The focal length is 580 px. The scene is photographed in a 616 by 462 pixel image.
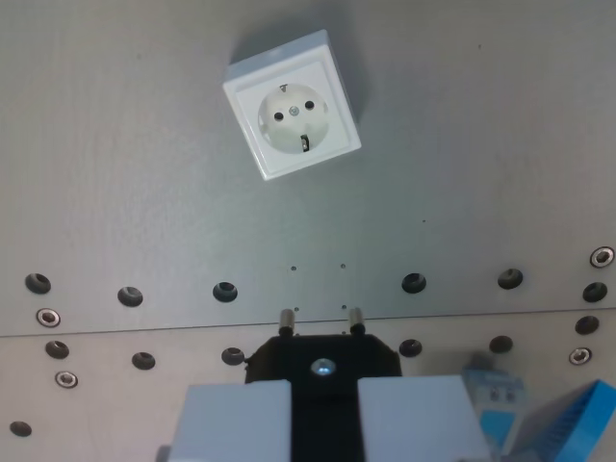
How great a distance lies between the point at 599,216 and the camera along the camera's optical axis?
407 millimetres

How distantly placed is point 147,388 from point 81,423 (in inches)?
2.74

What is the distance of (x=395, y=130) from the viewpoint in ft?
1.227

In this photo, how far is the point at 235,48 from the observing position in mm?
346

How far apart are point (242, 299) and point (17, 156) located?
0.585 ft

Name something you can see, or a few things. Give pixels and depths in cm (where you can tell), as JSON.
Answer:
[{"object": "white socket", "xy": [293, 106], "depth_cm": 33.1}, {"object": "black plug", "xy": [323, 358]}]

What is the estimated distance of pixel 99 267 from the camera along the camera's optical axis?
1.374ft

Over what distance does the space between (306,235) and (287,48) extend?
13.2 centimetres

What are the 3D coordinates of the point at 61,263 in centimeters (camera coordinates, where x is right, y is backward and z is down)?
(-17.8, -41.7, 2.0)

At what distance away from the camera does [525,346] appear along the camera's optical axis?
46.2 cm

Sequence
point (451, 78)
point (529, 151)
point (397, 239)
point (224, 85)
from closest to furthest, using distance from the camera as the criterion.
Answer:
point (224, 85)
point (451, 78)
point (529, 151)
point (397, 239)

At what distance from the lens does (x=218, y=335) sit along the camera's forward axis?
45.0cm

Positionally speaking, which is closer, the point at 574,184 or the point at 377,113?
the point at 377,113

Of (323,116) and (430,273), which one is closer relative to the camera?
(323,116)

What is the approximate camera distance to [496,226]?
410 millimetres

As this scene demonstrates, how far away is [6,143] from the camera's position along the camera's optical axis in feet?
1.232

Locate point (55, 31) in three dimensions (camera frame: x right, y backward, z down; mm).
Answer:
(-149, -342, -119)

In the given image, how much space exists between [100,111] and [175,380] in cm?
22.3
